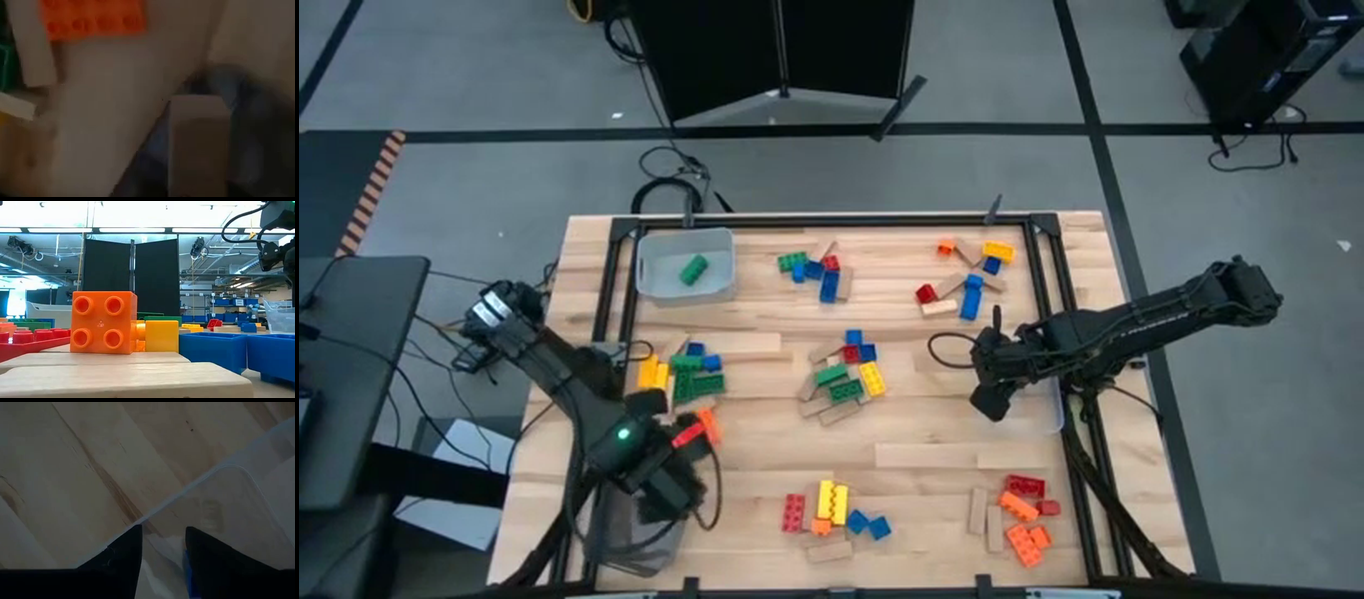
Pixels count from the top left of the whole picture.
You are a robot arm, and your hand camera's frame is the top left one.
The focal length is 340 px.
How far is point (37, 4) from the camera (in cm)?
21.7
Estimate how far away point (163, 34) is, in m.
0.23
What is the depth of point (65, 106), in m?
0.26
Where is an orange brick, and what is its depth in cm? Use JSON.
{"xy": [91, 9], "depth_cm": 21.2}
